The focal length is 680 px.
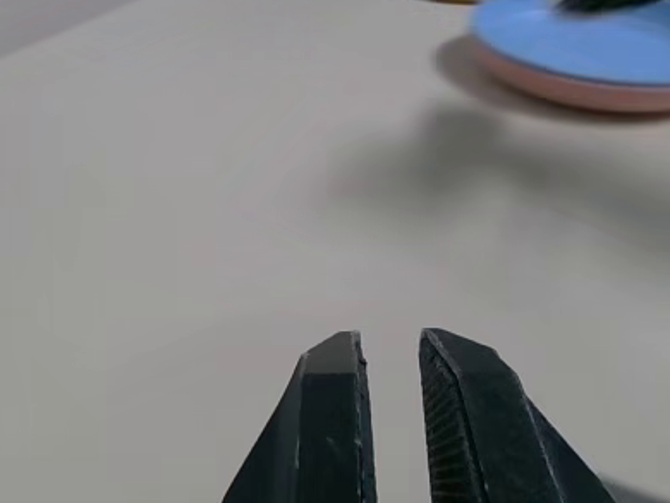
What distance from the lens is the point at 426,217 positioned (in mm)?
334

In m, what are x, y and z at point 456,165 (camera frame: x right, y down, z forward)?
(0.067, -0.047, 0.378)

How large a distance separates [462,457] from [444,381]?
13 mm

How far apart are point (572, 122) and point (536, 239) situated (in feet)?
0.47

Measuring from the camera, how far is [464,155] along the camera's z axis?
15.29 inches

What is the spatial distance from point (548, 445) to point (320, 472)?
2.4 centimetres

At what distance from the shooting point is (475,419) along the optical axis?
0.07 metres

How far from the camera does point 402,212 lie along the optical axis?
1.107 ft

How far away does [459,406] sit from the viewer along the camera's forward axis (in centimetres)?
7.3

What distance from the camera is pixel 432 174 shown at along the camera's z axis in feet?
1.21

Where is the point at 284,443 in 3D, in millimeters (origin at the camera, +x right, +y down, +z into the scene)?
(-5, 20, 69)

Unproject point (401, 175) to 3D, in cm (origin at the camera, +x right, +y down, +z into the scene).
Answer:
(3.5, -4.0, 36.7)

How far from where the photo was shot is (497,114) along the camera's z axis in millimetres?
438

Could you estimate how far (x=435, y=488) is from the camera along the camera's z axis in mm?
86

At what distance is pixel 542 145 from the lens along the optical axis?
404mm
